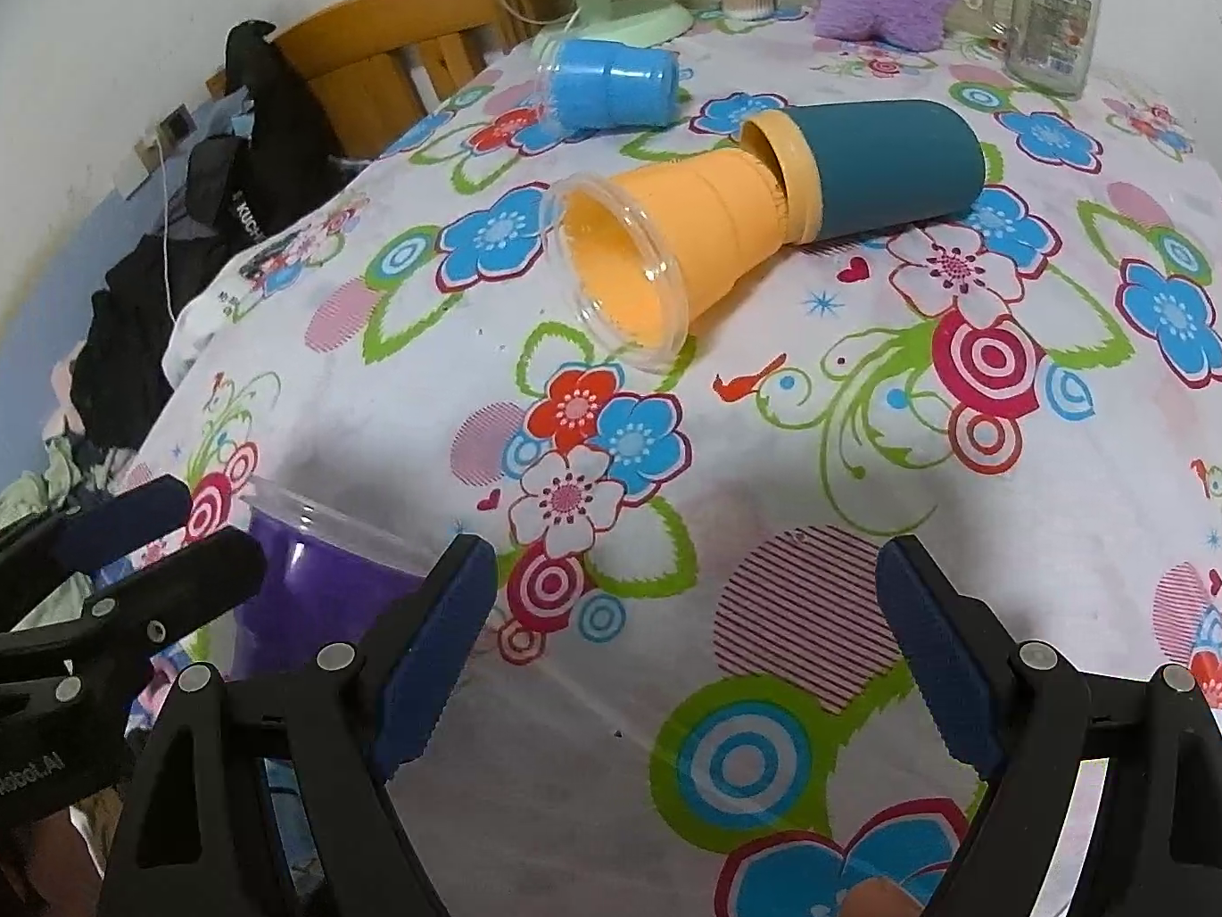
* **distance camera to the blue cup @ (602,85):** 12 inches
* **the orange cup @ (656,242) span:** 4 inches
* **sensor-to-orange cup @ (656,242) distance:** 7 inches
